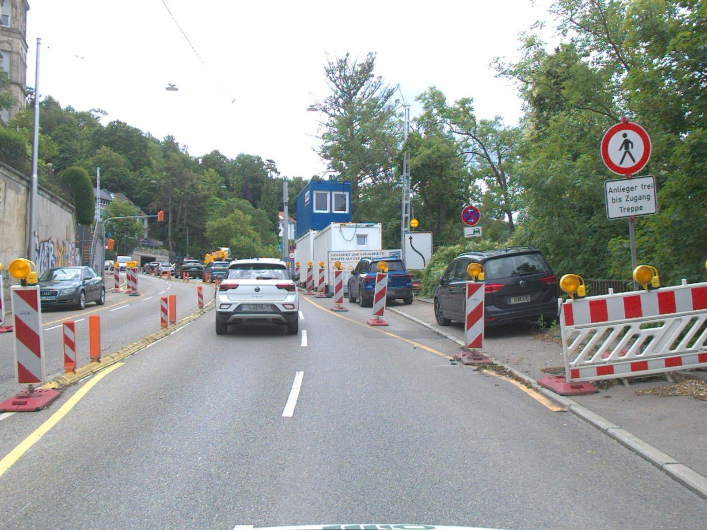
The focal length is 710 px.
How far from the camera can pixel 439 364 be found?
36.2ft

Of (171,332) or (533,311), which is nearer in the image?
(533,311)

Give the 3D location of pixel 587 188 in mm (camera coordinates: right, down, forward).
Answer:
(5200, -1614, 15901)

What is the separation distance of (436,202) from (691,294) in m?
32.4

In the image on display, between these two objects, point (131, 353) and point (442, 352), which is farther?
point (442, 352)

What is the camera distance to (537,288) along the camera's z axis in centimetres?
1402

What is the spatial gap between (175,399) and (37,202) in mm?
23495

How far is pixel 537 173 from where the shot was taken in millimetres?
15642

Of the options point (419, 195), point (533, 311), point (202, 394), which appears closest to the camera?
point (202, 394)

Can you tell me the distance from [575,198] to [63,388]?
1428 cm

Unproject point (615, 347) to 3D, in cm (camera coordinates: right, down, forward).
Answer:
(395, 119, 1084)

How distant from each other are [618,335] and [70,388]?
8.82 metres

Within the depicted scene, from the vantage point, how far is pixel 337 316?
2015cm

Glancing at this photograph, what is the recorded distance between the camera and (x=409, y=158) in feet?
121

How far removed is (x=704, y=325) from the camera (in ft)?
32.8

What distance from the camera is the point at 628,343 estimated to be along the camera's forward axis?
37.2 ft

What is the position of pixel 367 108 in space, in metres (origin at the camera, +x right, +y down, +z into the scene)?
(0.85, -9.00, 43.07)

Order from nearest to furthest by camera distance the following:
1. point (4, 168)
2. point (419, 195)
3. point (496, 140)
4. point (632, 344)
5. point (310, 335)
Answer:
point (632, 344) < point (310, 335) < point (4, 168) < point (496, 140) < point (419, 195)

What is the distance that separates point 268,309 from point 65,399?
6428mm

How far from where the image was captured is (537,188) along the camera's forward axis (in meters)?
15.7

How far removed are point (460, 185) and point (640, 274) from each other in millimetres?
28455

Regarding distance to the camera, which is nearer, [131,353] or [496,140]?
[131,353]

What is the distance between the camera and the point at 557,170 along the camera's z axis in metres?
15.9
